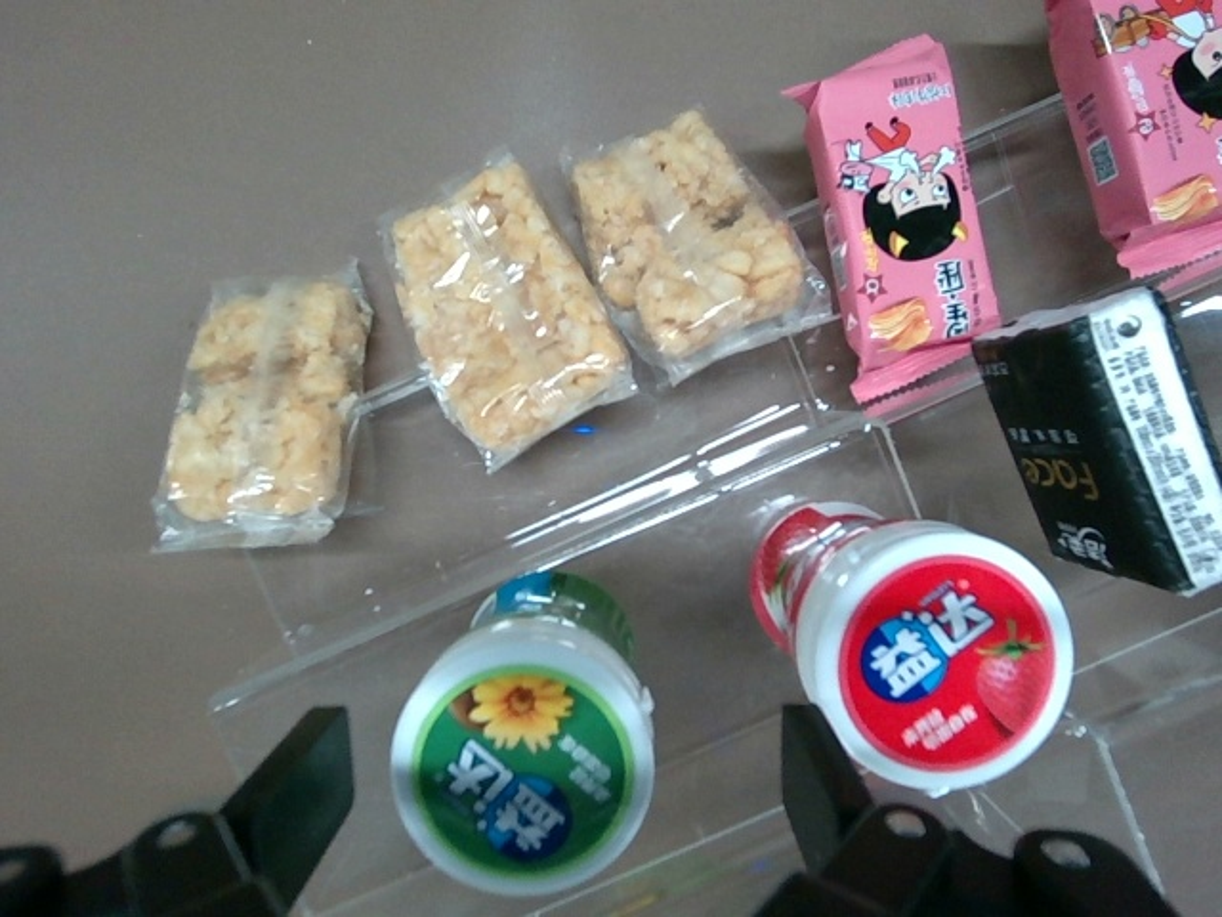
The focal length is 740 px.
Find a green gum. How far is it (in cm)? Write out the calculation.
Location: (524, 755)
Endpoints: (436, 659), (641, 828)
Size in the image = √((641 − 436)² + (828 − 659)²) = 266 px
Physical size ≈ 5.5 cm
Distance = focal length × physical size ÷ size in the image = 740 × 5.5 ÷ 266 = 15.3 cm
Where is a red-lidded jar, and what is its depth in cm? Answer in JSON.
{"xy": [934, 661], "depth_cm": 15.1}
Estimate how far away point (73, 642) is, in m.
0.319
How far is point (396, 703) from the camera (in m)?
0.321
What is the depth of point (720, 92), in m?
0.316
